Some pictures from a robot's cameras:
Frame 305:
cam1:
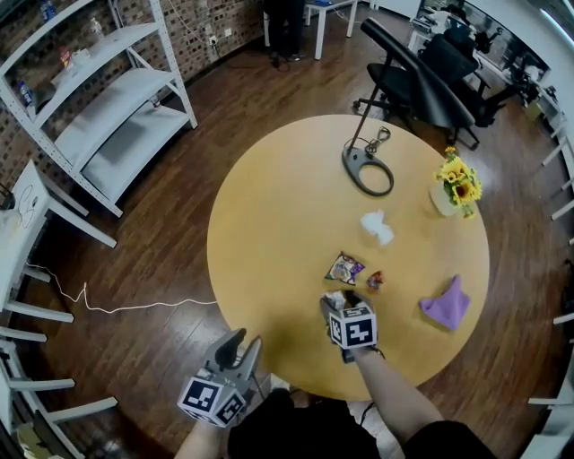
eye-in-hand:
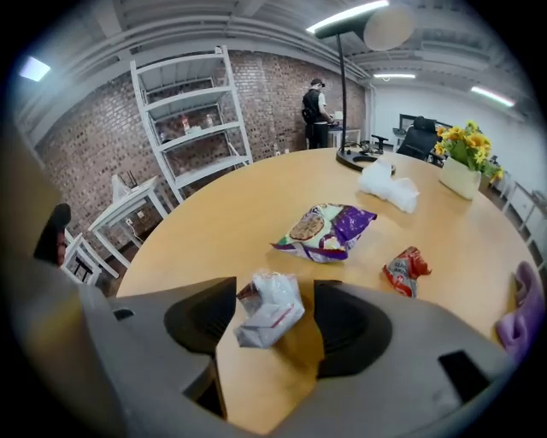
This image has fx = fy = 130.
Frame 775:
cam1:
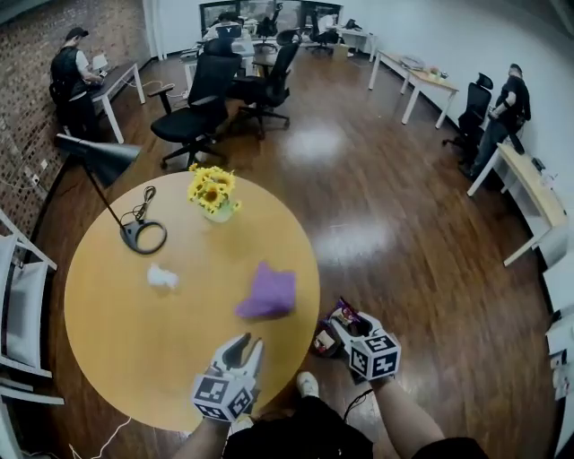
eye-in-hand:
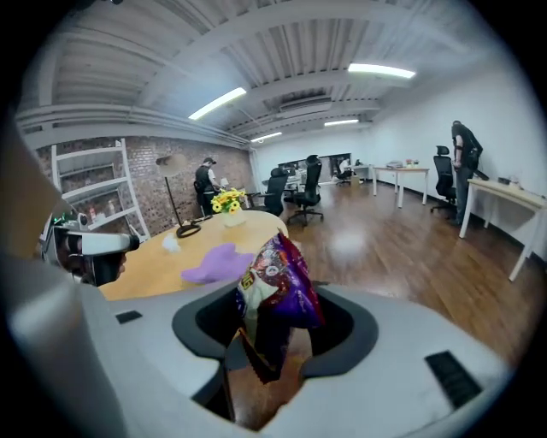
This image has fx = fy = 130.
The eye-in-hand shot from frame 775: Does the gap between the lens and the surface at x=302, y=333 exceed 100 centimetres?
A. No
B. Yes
A.
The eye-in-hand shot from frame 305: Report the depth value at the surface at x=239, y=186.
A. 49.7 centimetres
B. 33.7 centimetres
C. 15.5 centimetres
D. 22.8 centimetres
B.
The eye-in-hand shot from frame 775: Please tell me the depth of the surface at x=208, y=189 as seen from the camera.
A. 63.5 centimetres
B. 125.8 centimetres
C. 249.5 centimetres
C.
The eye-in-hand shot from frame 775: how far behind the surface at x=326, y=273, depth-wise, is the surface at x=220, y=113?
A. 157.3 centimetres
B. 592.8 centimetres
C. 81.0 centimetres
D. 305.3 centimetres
A.
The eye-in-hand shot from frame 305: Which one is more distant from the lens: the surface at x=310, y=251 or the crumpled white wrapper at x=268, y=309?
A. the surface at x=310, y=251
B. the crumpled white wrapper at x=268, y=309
A.
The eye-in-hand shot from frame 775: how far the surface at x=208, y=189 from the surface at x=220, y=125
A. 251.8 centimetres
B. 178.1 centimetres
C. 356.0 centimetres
A.
